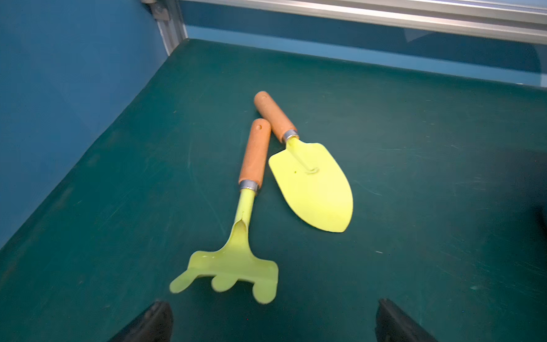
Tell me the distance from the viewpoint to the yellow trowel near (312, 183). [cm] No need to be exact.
It's about 20 cm away.

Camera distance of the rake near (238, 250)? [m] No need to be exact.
0.16 m or so.

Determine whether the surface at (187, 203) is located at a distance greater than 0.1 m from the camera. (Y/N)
Y

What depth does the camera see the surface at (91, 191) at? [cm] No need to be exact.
Maybe 20 cm.

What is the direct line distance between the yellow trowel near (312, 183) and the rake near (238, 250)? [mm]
I get 89 mm.

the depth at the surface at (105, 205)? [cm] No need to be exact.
The depth is 19 cm.

